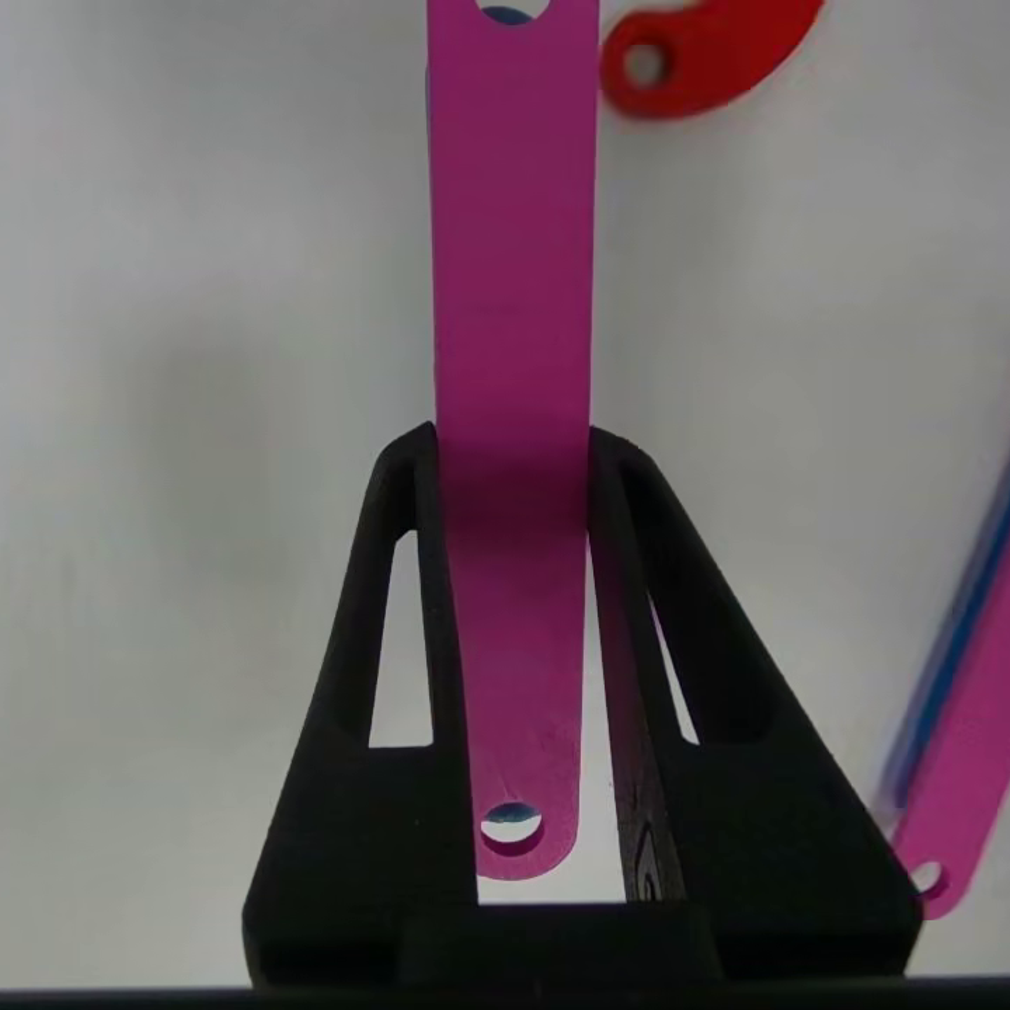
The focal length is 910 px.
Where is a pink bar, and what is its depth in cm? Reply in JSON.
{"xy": [514, 279], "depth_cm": 11.6}
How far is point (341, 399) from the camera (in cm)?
17.7
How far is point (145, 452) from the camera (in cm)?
17.4
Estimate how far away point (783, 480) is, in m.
0.19
